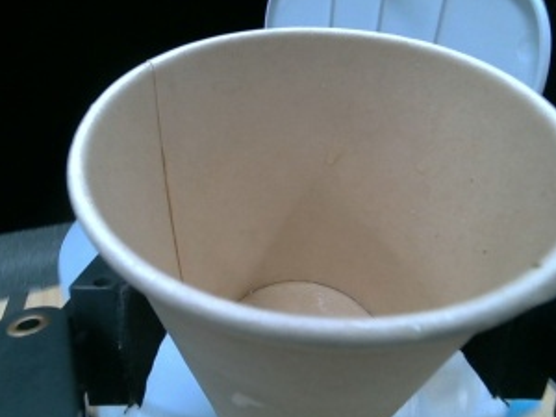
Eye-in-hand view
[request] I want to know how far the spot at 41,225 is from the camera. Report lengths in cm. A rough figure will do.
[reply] 148
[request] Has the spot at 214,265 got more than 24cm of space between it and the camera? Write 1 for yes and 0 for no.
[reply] 0
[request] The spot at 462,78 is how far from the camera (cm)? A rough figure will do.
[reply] 8
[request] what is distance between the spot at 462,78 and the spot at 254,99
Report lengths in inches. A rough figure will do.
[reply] 2
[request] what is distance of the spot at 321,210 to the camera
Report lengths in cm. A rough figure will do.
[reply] 13
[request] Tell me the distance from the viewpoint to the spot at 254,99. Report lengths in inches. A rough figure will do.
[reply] 4
